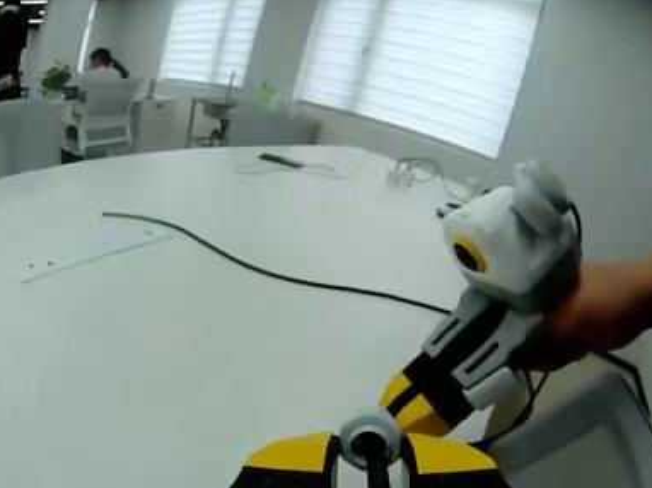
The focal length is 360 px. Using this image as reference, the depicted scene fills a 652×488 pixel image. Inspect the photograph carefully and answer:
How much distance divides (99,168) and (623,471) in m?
1.23

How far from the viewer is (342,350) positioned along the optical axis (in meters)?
0.44

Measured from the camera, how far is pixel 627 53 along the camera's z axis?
4.996 feet

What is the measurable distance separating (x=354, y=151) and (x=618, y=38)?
2036 mm

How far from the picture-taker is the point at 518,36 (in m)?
1.99

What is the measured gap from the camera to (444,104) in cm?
241.2

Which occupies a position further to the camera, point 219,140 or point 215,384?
point 219,140

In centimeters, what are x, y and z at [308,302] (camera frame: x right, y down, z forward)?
(-2.7, 8.5, 52.2)

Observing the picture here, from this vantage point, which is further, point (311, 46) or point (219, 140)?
point (219, 140)

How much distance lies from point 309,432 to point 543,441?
0.22 metres

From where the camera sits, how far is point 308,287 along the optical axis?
561mm

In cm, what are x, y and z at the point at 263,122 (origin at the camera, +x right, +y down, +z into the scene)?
(-33.0, -63.2, 178.3)

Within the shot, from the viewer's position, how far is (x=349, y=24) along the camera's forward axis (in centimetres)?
268.5

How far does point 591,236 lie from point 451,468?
8.265 feet

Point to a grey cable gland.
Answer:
(371, 446)

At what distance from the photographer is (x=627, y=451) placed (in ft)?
0.52

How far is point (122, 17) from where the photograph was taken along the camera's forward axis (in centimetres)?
478.0

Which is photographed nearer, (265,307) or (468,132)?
(265,307)
